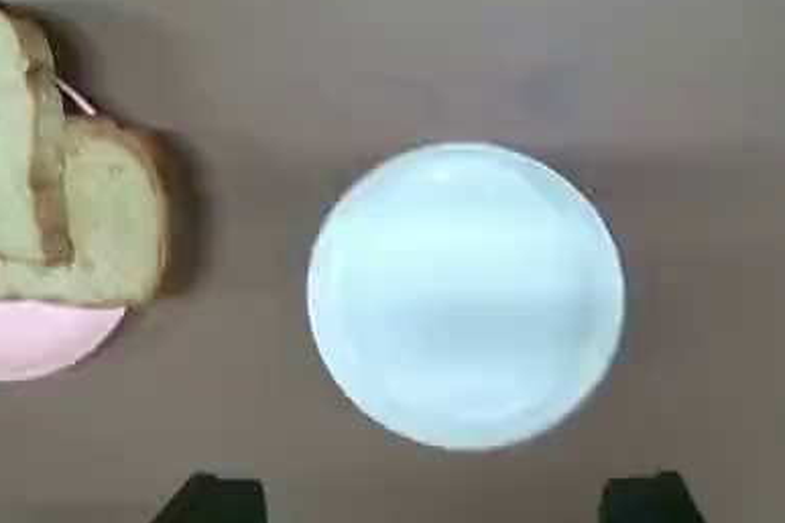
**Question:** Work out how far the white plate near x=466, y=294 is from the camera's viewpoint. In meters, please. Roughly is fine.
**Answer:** Estimated at 0.48 m.

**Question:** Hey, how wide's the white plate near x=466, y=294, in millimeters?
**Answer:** Around 188 mm across.

